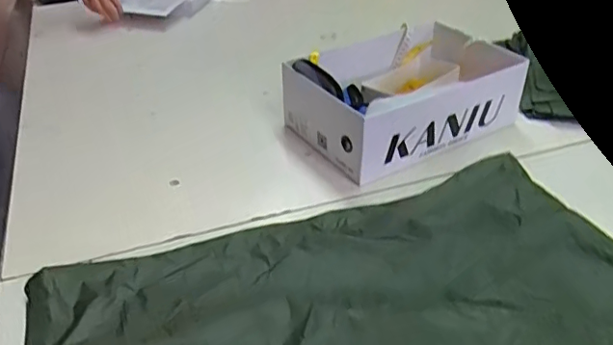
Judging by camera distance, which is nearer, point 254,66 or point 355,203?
point 355,203

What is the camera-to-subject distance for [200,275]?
0.70 m

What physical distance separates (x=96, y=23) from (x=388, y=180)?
947 millimetres

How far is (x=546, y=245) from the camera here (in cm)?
71.5

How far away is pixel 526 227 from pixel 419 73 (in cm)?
52.3

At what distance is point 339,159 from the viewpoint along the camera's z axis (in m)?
0.93

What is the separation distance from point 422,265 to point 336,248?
11.6 cm

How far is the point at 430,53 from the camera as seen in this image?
3.883 ft

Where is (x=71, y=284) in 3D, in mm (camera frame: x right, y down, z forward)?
(-274, 131, 652)

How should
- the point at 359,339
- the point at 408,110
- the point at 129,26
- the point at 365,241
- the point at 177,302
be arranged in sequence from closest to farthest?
the point at 359,339 < the point at 177,302 < the point at 365,241 < the point at 408,110 < the point at 129,26

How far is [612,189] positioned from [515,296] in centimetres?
44.0

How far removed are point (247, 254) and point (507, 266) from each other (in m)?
0.33

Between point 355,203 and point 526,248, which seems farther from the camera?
point 355,203

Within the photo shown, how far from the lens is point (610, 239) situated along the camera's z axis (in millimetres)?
703

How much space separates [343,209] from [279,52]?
0.56 metres

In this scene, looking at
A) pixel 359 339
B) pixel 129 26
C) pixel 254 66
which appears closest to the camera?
pixel 359 339

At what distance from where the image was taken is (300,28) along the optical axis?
4.198ft

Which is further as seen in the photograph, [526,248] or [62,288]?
[526,248]

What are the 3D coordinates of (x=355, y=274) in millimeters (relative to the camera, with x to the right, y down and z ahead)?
(61, 128, 702)

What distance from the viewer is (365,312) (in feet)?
2.03

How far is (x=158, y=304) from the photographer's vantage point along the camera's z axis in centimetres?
65.3

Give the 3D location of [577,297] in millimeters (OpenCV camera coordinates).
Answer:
(314, 145, 646)

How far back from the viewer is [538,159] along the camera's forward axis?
942mm
